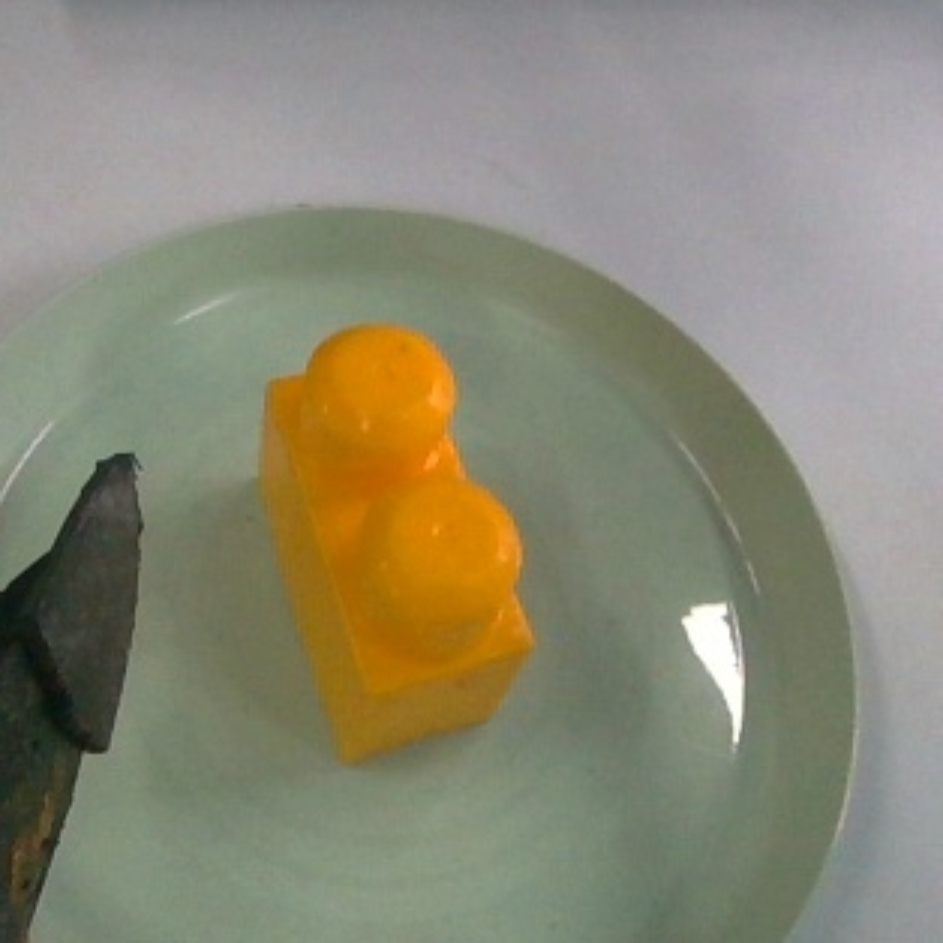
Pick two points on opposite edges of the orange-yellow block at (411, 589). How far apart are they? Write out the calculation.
Real span ≈ 7.5 cm
Endpoints: (331, 338), (455, 727)
Span in the image = √((455 - 331)² + (727 - 338)²) = 408 px
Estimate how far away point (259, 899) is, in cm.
20.4
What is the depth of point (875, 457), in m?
0.30
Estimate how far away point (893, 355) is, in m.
0.33
